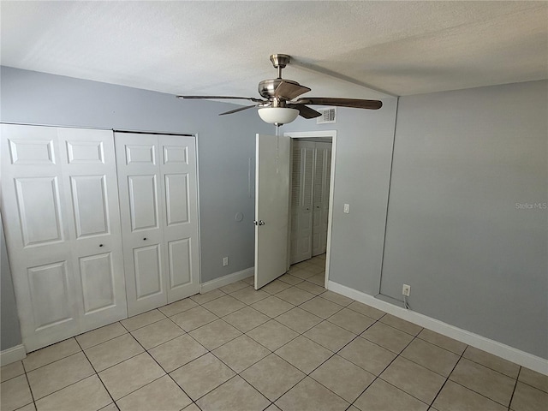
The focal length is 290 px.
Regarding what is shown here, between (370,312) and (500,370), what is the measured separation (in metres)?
1.19

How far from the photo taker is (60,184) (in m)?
2.48

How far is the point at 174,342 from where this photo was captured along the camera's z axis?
8.77ft

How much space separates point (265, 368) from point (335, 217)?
6.43ft

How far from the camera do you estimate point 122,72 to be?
2.26 m

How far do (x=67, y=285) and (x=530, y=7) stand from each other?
143 inches

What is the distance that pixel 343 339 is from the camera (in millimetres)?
2773

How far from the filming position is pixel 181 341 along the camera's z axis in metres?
2.69

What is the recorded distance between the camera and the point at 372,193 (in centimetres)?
327

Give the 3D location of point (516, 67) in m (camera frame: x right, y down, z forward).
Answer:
(1.65, -0.94, 1.94)

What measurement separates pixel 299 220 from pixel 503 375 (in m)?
2.96

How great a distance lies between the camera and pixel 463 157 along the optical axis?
260 cm

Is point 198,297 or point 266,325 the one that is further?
point 198,297

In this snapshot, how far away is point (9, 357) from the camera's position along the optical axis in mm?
2340

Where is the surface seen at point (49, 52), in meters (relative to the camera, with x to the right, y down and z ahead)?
(-1.46, -0.99, 1.85)

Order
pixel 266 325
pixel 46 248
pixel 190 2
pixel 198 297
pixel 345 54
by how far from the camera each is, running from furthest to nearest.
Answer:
1. pixel 198 297
2. pixel 266 325
3. pixel 46 248
4. pixel 345 54
5. pixel 190 2

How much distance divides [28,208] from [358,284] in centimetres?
342

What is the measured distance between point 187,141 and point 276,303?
2.15 meters

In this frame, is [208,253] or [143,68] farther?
[208,253]

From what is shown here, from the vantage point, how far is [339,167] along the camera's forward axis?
3.53 meters

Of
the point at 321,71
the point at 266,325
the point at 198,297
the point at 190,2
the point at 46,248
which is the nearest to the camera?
the point at 190,2

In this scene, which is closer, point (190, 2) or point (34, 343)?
point (190, 2)

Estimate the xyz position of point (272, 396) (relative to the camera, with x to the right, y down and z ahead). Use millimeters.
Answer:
(-9, 1391, 2084)
